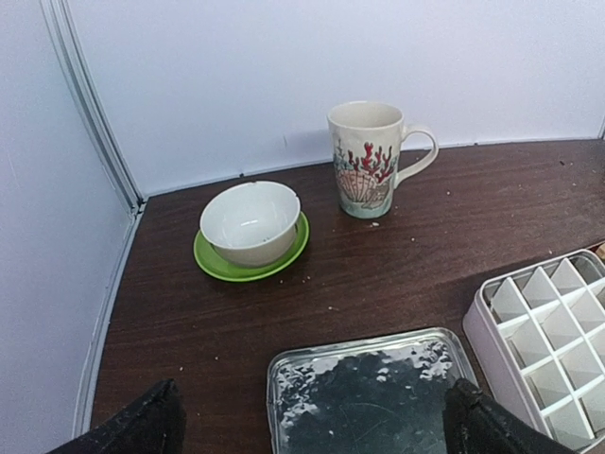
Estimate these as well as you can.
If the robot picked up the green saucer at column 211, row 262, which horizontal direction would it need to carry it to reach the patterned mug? Right
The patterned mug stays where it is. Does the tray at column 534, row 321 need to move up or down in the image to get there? Up
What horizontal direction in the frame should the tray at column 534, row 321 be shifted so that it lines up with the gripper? Left
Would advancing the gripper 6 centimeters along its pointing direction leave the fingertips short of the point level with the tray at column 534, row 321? Yes
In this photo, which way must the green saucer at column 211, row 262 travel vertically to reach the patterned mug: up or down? Up
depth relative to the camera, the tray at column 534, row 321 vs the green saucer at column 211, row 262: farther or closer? Closer
